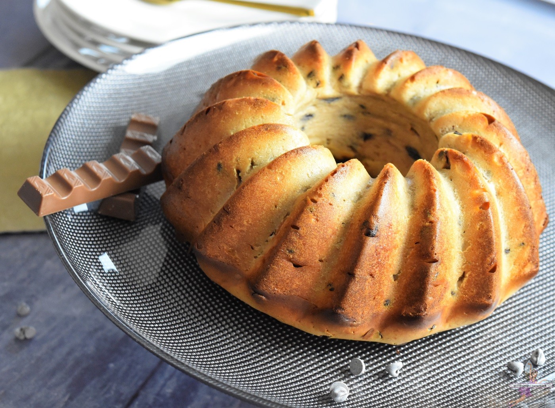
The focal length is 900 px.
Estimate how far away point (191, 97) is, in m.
0.650
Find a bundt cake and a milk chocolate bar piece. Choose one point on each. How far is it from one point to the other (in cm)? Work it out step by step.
Bundt cake: at (355, 193), depth ≈ 50.0 cm
Milk chocolate bar piece: at (91, 181), depth ≈ 53.8 cm
Offset across the image ≈ 15.5 cm
Depth offset = 53.8 - 50.0 = 3.8 cm
Distance = √(offset across the image² + depth offset²) = √(15.5² + 3.8²) = 16.0 cm
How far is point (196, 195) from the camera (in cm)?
51.6
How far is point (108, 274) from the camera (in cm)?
52.1
